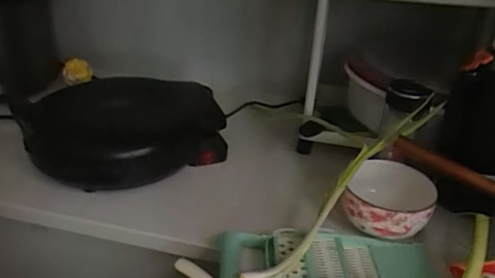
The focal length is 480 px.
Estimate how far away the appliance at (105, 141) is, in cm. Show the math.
Edge pixels: (30, 158), (219, 105)
Actual size ≈ 31.7 cm
Apparent size = sqrt((219 - 30)^2 + (158 - 105)^2) = 196 px
Depth = focal length * actual size / apparent size = 480 * 31.7 / 196 = 77.6 cm
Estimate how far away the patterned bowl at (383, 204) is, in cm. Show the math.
Edge pixels: (340, 199), (437, 199)
Actual size ≈ 13.4 cm
Apparent size = 437 - 340 = 97 px
Depth = focal length * actual size / apparent size = 480 * 13.4 / 97 = 66.3 cm
